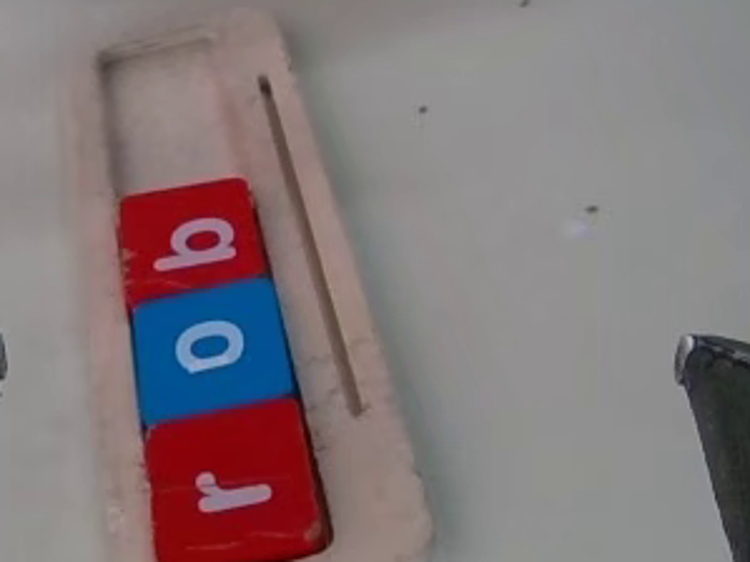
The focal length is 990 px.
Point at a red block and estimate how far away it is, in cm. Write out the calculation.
Location: (237, 503)
Edges: (151, 507), (315, 474)
Span in the image = sqrt((315 - 151)^2 + (507 - 474)^2) = 167 px
Actual span ≈ 3.0 cm
Depth = focal length * actual span / span in the image = 990 * 3.0 / 167 = 17.8 cm
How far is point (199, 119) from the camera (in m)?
0.24
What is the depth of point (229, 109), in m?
0.24
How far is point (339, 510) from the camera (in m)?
0.18
